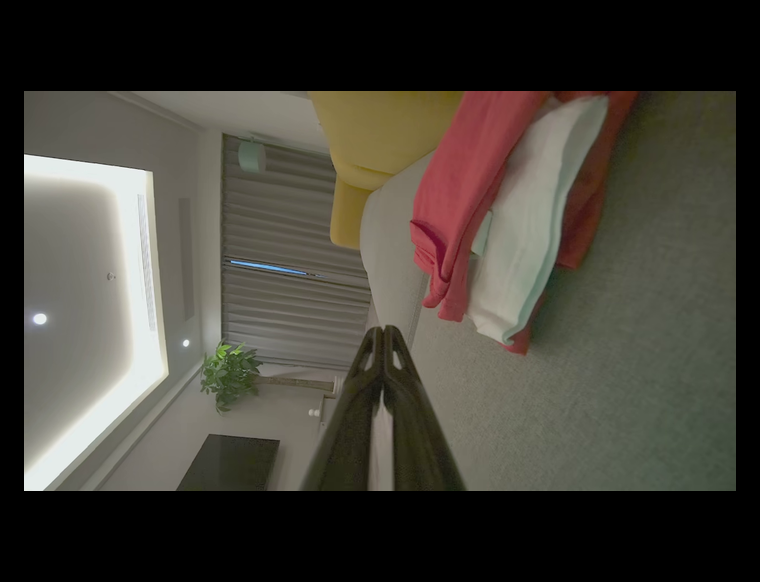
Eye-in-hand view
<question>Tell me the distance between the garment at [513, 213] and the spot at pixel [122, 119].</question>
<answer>~3.22 metres</answer>
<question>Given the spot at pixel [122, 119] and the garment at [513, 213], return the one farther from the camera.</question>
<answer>The spot at pixel [122, 119]</answer>
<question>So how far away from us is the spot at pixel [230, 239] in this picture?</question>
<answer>~3.54 metres</answer>
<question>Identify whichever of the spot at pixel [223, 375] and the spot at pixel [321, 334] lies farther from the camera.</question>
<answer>The spot at pixel [321, 334]</answer>
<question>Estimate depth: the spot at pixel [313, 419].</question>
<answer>~3.27 metres</answer>
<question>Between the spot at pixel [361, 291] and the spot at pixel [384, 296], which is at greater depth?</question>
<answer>The spot at pixel [361, 291]</answer>
